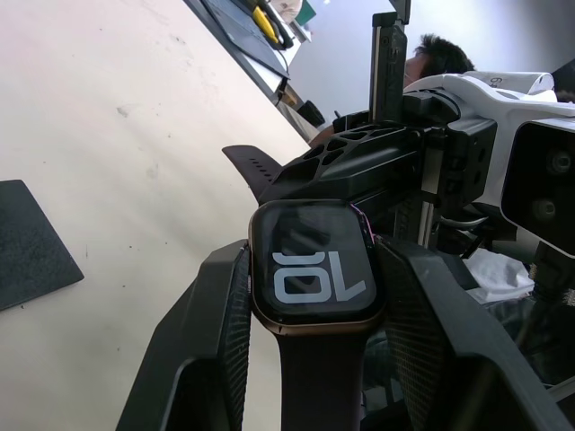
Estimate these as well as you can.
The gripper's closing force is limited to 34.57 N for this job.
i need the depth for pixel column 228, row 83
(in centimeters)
46.1cm.

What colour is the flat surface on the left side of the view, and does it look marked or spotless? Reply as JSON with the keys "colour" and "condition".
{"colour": "off-white", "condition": "marked"}

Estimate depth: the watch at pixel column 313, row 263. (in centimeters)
9.0cm.

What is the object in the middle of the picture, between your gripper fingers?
It is a smartwatch with a dark strap.

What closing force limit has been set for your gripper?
The closing force limit is 34.57 N.

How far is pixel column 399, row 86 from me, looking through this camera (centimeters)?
14.9cm.

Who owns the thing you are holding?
I can't tell who owns it from the photo.

